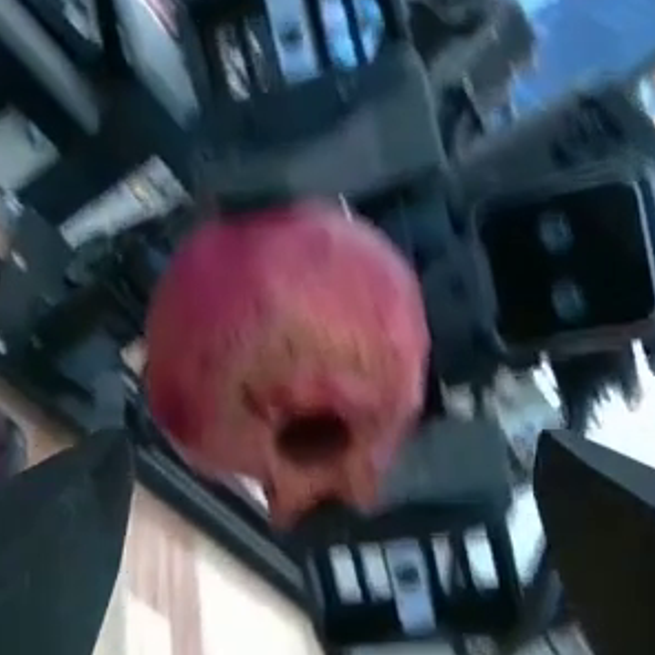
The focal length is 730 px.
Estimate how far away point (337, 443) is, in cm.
10.0
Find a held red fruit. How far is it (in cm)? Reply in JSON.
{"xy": [284, 366], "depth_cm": 9.5}
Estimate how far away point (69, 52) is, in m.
0.811
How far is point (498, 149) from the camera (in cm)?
24.9
